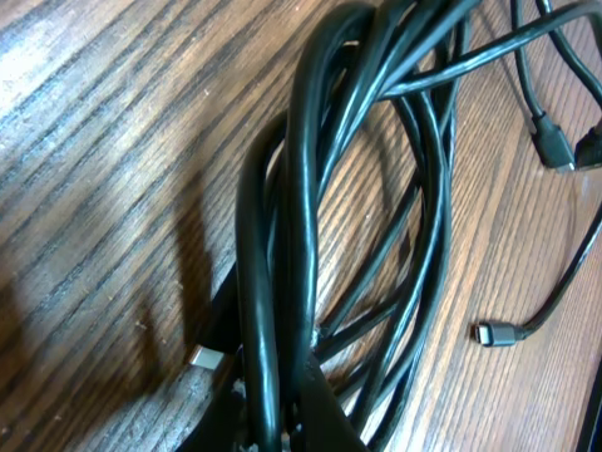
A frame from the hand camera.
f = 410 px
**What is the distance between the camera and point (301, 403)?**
6.7 cm

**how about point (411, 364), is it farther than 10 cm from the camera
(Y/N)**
Y

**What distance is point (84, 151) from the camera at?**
8.6 cm

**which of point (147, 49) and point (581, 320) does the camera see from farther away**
point (581, 320)

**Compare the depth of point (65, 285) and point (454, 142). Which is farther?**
point (454, 142)

